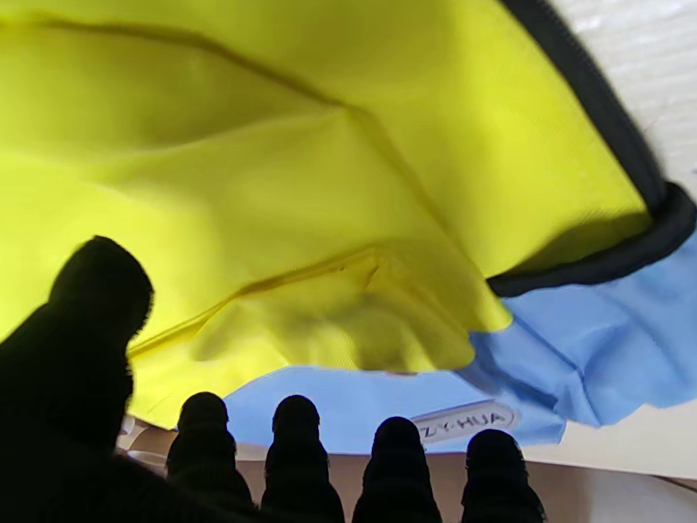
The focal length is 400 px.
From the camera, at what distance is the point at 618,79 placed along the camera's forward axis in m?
0.119

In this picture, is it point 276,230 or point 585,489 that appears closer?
point 276,230

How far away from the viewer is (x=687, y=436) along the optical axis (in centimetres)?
29.7

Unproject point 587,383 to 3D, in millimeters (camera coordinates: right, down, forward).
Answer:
(115, 59, 197)

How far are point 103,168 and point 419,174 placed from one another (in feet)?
0.371

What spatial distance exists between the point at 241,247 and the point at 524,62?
11.7cm

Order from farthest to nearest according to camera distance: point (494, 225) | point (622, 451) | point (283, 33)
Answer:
point (622, 451) > point (494, 225) > point (283, 33)

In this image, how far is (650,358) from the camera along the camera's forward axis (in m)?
0.174

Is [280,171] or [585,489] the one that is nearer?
[280,171]

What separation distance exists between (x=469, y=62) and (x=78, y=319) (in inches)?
4.59

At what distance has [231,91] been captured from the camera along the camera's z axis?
122mm

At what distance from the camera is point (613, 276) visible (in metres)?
0.151

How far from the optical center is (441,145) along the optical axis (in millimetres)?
135

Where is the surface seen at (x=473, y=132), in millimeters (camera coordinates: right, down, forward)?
(40, -41, 131)

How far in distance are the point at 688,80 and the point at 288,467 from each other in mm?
159

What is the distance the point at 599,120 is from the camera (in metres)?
0.125

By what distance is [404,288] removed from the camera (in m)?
0.163

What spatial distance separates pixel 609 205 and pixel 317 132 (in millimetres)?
103

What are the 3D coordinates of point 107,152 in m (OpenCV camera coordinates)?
(-0.083, -0.037, 0.132)

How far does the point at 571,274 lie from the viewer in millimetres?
156

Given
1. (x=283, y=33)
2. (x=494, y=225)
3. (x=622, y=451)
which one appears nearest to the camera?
(x=283, y=33)

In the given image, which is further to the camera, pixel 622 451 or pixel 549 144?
pixel 622 451

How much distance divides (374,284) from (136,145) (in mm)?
101
